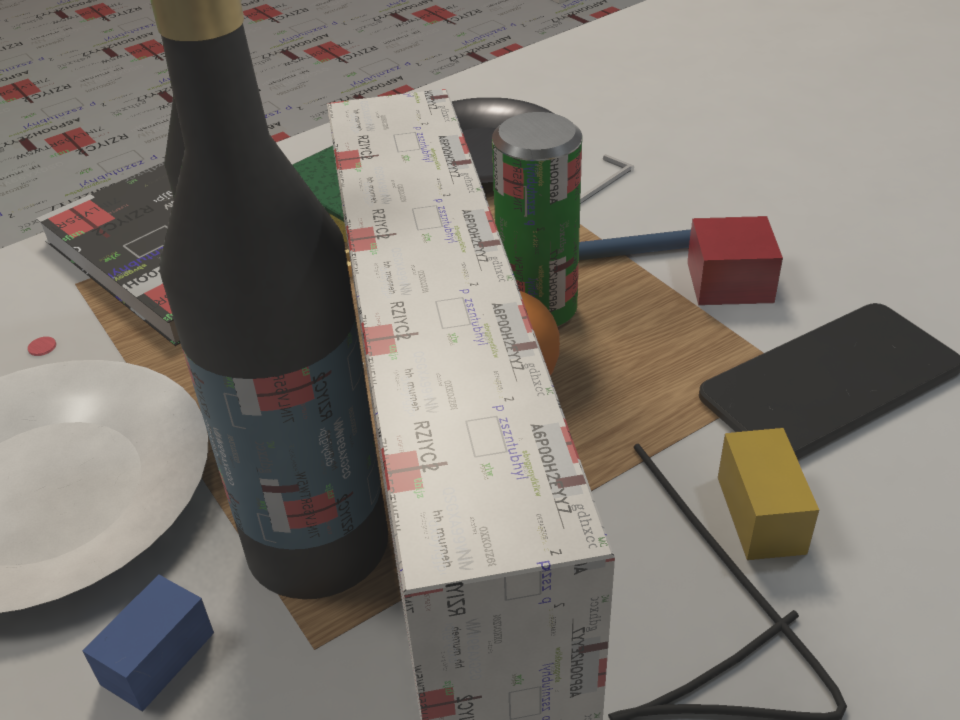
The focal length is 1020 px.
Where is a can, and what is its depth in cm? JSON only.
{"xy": [540, 206], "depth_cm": 60.2}
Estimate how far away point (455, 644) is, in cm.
28.0
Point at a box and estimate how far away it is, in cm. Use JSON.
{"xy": [468, 432], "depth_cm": 30.3}
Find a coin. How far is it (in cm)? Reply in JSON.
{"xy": [41, 346], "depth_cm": 67.7}
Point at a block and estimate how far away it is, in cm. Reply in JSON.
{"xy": [767, 494], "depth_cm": 51.2}
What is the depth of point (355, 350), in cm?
45.0
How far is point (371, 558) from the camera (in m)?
0.52
